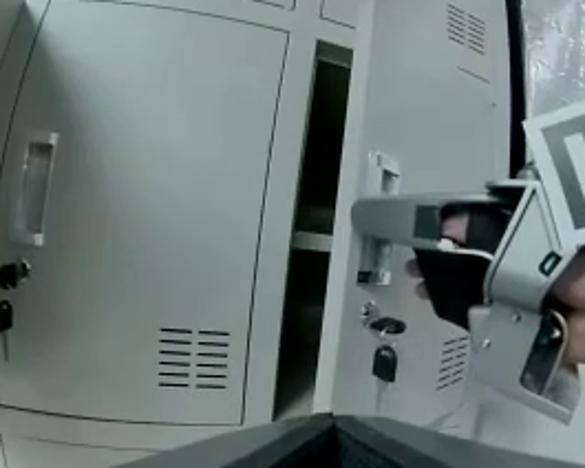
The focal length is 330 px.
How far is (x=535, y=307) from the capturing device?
0.417 ft

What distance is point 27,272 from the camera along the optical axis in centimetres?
27.5

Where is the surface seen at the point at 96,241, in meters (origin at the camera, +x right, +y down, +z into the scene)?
(-0.184, 0.006, 0.292)

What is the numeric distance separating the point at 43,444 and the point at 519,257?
0.44 m

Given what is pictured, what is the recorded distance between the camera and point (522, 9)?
1.520 ft

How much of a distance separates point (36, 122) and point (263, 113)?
0.23m

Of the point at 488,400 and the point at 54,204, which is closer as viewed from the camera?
the point at 54,204

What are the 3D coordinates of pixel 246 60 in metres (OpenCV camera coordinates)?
(-0.050, -0.179, 0.324)

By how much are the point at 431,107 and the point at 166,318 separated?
1.244 ft

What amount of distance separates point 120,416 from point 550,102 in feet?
2.52

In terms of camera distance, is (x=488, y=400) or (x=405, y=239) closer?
(x=405, y=239)

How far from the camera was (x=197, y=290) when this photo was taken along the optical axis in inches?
12.32

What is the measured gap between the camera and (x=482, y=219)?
0.520 ft

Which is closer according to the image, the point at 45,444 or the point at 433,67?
the point at 45,444

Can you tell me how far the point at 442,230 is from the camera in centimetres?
17.5

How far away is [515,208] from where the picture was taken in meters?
0.14

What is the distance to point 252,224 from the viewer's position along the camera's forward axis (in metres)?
0.33
